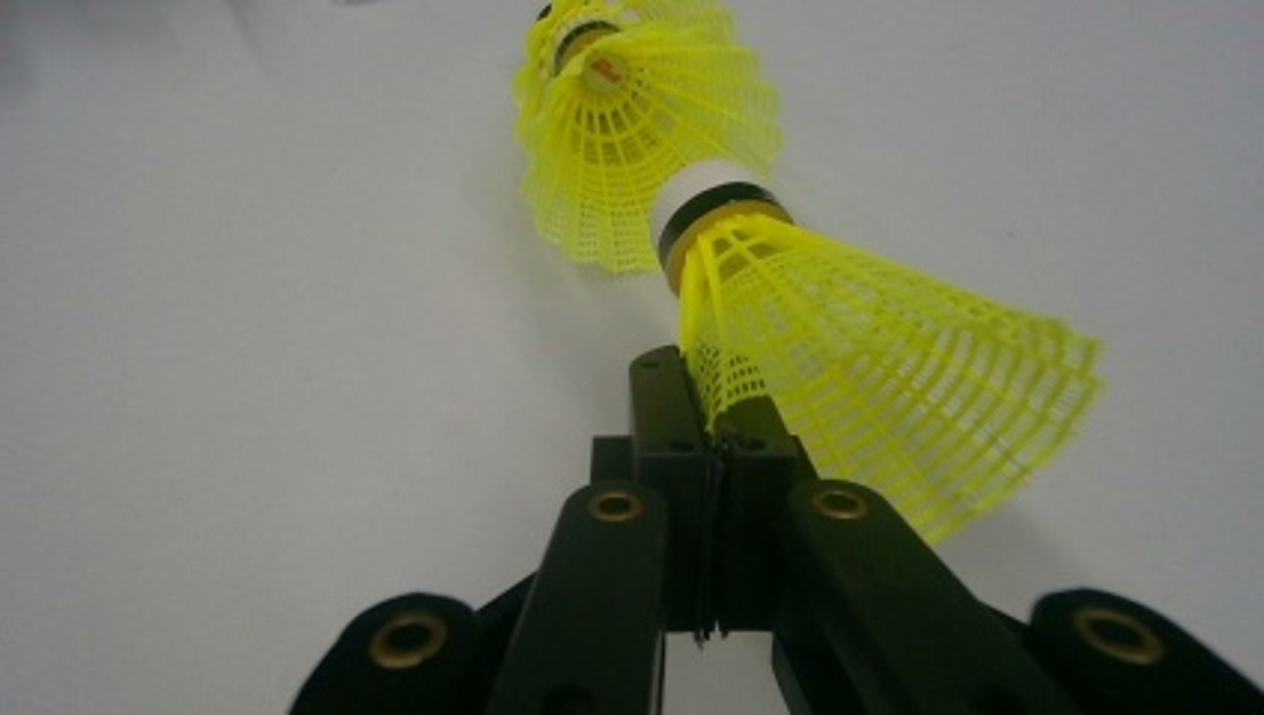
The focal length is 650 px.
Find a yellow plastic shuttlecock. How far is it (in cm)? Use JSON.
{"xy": [648, 99], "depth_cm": 18.7}
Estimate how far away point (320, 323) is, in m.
0.17
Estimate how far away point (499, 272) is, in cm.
18.1
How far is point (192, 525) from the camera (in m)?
0.14
